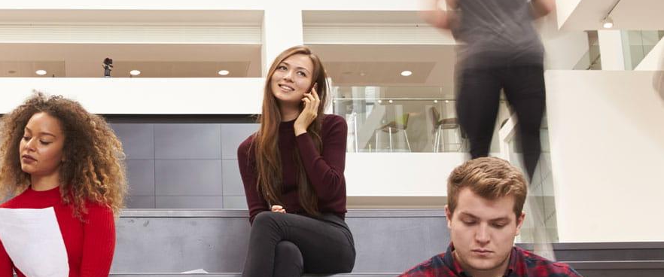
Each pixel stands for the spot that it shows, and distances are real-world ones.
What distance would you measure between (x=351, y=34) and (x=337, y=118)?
9.38 m

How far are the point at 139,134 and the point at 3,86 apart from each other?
1577 millimetres

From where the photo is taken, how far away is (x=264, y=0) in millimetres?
12578

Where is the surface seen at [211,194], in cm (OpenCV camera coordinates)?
(-136, 63, 1211)

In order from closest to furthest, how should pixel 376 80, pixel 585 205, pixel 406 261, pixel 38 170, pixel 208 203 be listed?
pixel 38 170
pixel 406 261
pixel 585 205
pixel 208 203
pixel 376 80

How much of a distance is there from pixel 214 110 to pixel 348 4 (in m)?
2.01

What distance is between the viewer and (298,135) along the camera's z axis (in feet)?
11.9

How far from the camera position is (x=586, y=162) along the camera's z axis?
345 inches

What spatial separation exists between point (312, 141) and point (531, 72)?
2.51ft

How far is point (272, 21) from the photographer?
1250 centimetres

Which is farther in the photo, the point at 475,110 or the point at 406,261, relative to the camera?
the point at 406,261

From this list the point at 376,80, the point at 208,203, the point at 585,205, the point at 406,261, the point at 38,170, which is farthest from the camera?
the point at 376,80

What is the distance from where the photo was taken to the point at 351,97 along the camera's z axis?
1072 cm

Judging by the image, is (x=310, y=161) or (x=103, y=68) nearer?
(x=310, y=161)

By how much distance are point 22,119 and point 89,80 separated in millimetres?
8933

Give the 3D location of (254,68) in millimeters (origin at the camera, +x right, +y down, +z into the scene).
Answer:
(-1048, -937, 14476)

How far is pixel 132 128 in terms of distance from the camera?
12.3 metres

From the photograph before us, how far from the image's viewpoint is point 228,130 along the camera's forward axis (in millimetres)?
12410

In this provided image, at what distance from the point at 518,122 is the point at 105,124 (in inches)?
52.3

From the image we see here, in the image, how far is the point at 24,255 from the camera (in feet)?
9.57

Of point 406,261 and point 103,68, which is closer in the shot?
point 406,261

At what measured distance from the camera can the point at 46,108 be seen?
3.30 m

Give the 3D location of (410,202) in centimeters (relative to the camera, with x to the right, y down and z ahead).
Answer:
(89, 73, 1212)
